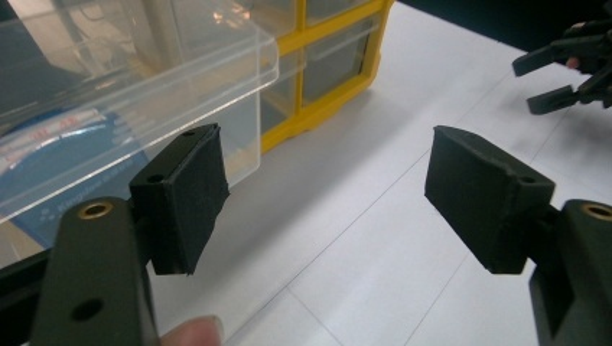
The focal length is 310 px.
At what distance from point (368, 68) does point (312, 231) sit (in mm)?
233

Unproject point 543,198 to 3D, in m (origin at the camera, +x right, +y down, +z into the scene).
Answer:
(0.058, 0.006, 0.076)

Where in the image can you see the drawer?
(136, 108)

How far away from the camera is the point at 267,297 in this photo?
9.63 inches

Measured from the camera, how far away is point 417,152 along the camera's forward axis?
357mm

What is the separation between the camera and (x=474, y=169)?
90 mm

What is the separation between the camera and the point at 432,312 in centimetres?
24.4

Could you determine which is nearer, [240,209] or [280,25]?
[280,25]

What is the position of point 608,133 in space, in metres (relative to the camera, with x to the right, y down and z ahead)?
(0.387, -0.051, 0.398)

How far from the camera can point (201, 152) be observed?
0.093 meters

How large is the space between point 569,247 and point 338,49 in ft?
1.031

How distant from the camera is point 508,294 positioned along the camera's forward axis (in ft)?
0.842

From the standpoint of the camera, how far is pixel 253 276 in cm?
25.5

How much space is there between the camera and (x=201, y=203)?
0.300 ft

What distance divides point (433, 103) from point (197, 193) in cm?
40.0

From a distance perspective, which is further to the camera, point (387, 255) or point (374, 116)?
point (374, 116)

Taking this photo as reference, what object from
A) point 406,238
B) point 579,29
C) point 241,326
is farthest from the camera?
point 579,29

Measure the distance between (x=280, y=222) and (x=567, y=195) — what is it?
303 millimetres
